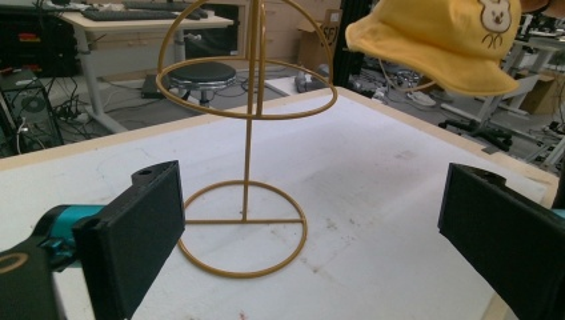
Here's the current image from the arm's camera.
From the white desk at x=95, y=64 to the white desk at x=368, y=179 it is 1.799 m.
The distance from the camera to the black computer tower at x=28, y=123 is 1.392 m.
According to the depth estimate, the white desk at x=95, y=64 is 1.657 m from the camera.
